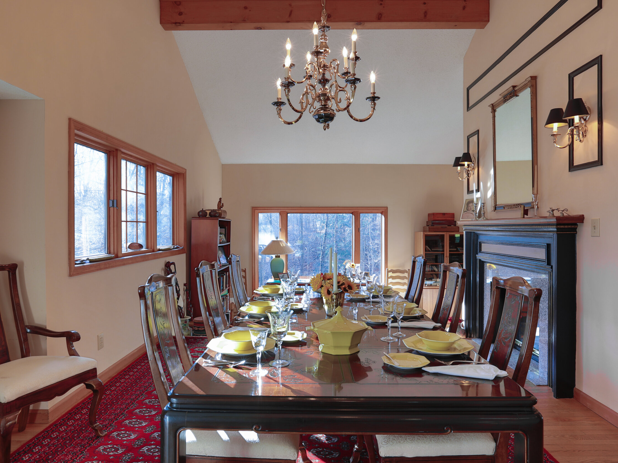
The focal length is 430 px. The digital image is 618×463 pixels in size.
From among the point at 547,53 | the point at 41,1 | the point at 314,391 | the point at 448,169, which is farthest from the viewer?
the point at 448,169

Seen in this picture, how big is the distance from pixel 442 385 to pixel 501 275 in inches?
112

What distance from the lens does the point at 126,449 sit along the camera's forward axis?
89.2 inches

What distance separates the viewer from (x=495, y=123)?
4037mm

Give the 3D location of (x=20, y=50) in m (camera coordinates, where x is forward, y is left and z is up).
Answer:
(2.36, 1.60, 1.01)

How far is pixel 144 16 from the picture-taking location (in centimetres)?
402

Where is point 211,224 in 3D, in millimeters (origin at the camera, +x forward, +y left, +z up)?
(5347, 1213, 94)

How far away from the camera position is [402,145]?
655 cm

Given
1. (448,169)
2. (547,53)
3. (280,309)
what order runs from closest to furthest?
(280,309) < (547,53) < (448,169)

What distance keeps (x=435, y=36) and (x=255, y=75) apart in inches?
83.1

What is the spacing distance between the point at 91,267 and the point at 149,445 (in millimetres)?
1403

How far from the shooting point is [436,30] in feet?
15.3

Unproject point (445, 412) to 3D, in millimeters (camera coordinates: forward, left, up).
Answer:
(1345, -424, -563)

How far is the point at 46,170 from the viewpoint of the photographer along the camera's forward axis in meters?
2.60

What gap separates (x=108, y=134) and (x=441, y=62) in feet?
12.2

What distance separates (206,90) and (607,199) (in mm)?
4559

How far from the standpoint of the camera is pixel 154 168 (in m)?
4.39

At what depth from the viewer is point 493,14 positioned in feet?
13.7

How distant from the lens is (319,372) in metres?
1.58

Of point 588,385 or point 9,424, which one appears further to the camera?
point 588,385

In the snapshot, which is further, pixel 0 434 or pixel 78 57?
pixel 78 57

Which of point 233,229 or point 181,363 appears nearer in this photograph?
point 181,363

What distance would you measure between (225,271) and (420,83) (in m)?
3.58
